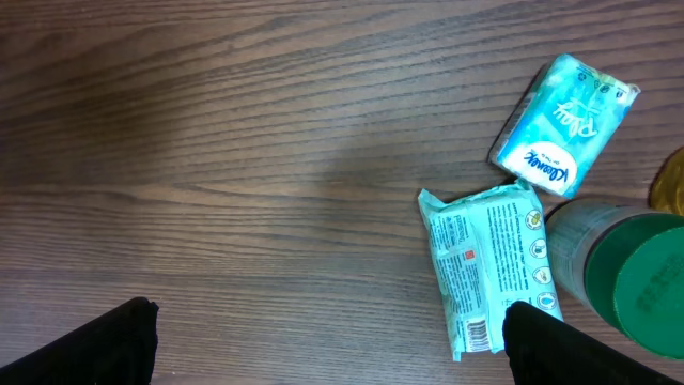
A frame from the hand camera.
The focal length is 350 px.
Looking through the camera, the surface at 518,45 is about 229 millimetres away.
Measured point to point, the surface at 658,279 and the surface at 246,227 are 246 millimetres apart.
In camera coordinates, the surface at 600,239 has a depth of 180 millimetres.
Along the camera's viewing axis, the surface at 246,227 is 268 millimetres out.
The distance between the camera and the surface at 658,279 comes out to 159 millimetres.
